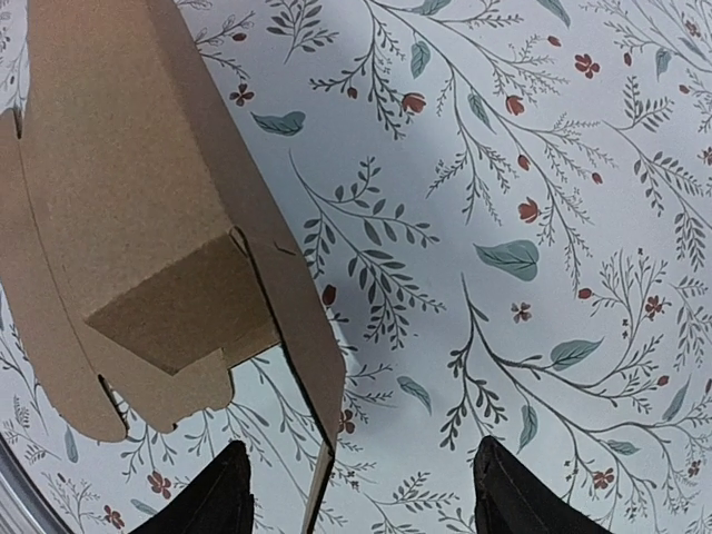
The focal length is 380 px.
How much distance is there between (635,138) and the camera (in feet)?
0.553

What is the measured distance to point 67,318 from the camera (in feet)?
0.591

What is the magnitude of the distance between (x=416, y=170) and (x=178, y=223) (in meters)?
0.121

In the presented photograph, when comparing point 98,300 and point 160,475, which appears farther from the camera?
point 160,475

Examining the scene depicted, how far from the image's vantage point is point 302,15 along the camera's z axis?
17.6cm

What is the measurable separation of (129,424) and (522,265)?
23.1 cm

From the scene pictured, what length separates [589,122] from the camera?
0.557 feet

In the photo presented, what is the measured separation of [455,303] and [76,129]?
164 mm

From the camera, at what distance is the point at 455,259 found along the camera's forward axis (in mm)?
173

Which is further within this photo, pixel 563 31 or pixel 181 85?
pixel 563 31

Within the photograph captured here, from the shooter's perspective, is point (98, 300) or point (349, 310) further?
point (349, 310)

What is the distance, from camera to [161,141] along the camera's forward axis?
0.265ft

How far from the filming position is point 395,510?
0.174 metres

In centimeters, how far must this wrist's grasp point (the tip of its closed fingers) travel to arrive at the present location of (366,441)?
8.8

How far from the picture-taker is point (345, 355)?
17.5cm

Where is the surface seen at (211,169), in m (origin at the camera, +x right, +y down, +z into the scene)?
(-0.034, -0.022, 0.083)

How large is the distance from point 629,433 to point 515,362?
0.096 metres

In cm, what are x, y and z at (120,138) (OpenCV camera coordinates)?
(-6.1, -3.2, 8.0)

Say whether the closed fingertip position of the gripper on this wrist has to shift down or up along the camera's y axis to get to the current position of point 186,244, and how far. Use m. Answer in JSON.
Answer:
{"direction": "up", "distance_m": 0.057}

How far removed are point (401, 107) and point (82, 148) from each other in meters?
0.141

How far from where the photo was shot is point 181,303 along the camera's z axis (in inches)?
3.67

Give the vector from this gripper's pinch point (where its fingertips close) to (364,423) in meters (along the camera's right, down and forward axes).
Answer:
(0.002, 0.024, 0.081)

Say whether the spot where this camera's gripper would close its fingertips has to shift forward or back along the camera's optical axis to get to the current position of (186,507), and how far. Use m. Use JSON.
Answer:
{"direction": "back", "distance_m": 0.034}

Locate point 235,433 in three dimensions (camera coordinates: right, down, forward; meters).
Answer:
(-0.064, 0.087, 0.177)

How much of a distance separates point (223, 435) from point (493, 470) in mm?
148
